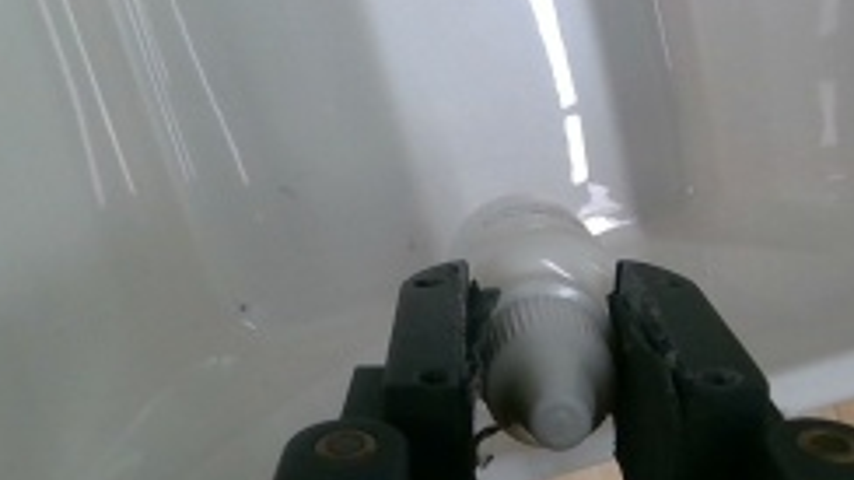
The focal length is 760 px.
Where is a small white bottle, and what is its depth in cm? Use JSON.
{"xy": [526, 243], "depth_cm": 12.1}
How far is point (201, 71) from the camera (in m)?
0.218
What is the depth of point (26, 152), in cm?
16.4
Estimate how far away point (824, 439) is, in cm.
7.3
